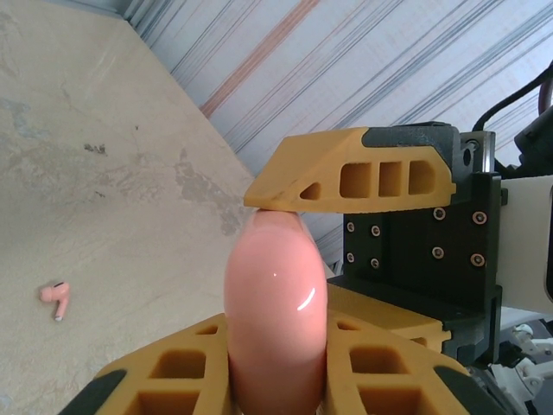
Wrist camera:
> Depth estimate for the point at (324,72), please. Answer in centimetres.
About 68.8 cm.
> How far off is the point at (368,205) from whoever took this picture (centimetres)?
10.1 cm from the camera.
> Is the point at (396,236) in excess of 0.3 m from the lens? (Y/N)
N
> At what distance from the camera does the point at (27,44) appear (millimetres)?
About 448 mm.
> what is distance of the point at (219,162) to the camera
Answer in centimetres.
It's roughly 65.2 cm from the lens.
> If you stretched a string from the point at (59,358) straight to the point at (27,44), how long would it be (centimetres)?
Roughly 41.4 cm.
